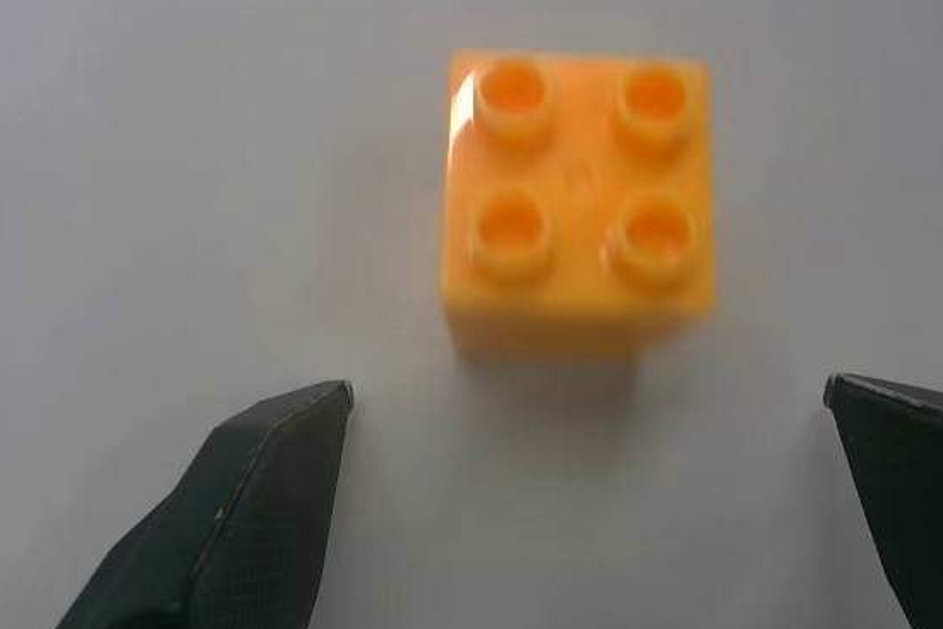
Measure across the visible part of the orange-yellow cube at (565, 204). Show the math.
Physical size ~ 3.3 cm
Edge pixels: (444, 204), (710, 204)
Size in pixels = 710 - 444 = 266 px
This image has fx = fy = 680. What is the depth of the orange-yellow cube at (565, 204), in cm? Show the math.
Distance from the camera = focal length * physical size / size in pixels = 680 * 3.3 / 266 = 8.4 cm
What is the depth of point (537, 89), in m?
0.09
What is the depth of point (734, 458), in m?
0.11
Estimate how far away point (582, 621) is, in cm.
10.5
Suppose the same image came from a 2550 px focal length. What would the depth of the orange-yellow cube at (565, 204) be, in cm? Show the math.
Distance from the camera = focal length * physical size / size in pixels = 2550 * 3.3 / 266 = 31.6 cm
